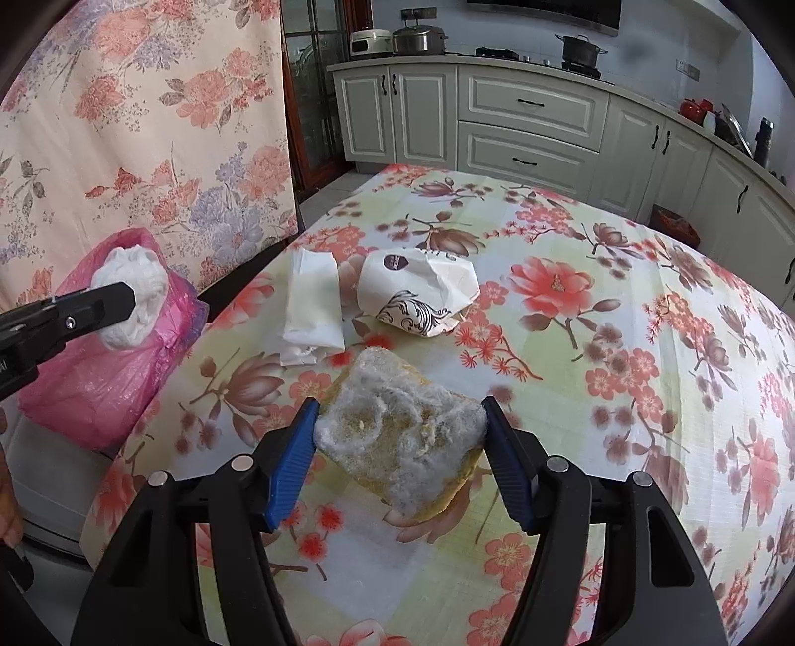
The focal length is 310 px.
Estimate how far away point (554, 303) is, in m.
0.221
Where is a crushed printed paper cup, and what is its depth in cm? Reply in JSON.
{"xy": [412, 293], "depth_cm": 17.8}
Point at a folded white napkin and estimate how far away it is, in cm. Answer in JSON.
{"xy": [311, 303], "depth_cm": 20.7}
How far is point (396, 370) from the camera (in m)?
0.117
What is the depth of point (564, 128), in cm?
107.2
